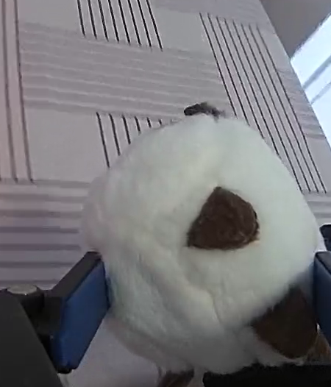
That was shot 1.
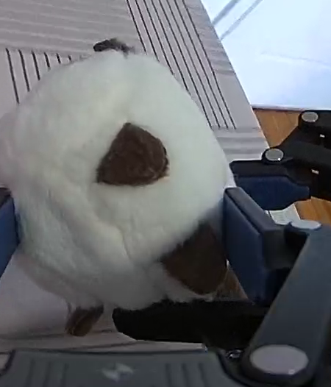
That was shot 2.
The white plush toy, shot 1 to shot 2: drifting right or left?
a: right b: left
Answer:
b
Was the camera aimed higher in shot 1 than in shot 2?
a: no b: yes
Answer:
b
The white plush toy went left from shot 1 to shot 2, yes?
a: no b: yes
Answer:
b
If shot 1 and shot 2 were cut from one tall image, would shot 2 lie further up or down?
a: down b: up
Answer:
a
